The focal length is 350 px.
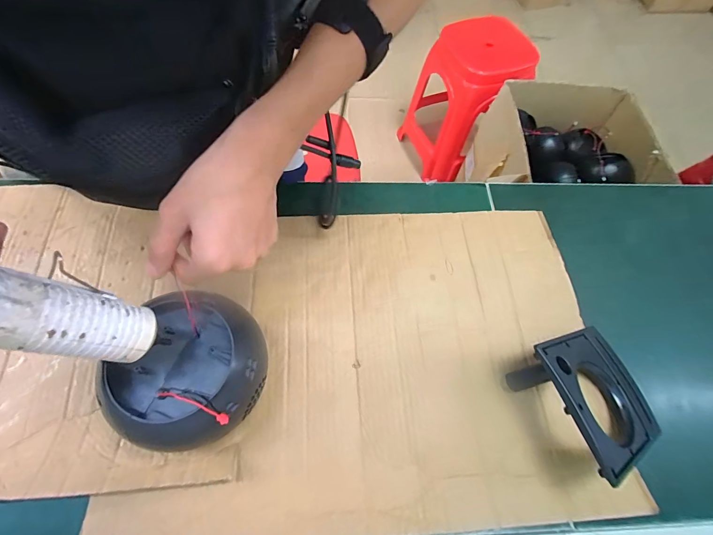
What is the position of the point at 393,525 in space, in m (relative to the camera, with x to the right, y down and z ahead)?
(0.033, 0.226, 0.307)

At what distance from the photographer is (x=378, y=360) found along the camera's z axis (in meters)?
0.373

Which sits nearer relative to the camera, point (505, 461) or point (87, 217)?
point (505, 461)

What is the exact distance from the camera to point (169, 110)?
0.904 feet

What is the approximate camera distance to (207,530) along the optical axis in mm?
305

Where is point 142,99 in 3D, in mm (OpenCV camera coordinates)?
(-164, -128, 268)

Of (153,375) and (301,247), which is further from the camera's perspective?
(301,247)

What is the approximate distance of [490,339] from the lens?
0.391 meters

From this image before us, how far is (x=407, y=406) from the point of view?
0.356 m

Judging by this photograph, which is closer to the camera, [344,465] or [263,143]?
[263,143]

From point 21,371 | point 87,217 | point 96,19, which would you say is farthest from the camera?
point 87,217

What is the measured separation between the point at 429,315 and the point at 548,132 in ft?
2.997

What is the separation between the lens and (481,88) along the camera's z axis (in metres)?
1.101

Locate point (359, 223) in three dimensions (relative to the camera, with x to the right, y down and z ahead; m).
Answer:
(0.004, -0.057, 0.449)

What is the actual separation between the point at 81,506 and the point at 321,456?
213 mm

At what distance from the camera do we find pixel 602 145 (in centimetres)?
105.6

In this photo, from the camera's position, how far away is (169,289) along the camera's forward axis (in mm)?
393

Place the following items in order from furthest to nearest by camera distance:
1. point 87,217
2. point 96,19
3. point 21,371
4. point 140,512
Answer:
point 87,217
point 21,371
point 140,512
point 96,19

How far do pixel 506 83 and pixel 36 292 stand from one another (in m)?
1.107

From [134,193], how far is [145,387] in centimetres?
15.6

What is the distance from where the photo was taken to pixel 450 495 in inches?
12.66

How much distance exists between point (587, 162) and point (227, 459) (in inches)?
45.70

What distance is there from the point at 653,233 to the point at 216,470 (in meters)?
0.581
